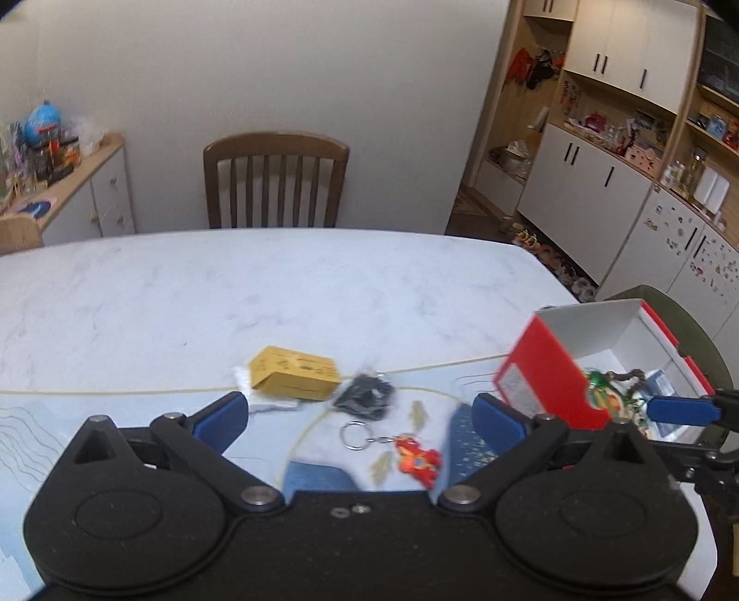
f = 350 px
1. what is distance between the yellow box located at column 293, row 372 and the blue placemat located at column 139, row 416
I'd say 6.4 inches.
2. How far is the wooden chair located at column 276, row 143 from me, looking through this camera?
I'd say 36.2 inches.
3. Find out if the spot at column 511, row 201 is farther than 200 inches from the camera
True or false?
False
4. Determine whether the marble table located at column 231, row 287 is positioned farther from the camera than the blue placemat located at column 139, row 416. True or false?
True
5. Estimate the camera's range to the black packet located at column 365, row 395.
Somewhere near 12.2 inches.
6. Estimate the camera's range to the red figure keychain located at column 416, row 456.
11.3 inches.
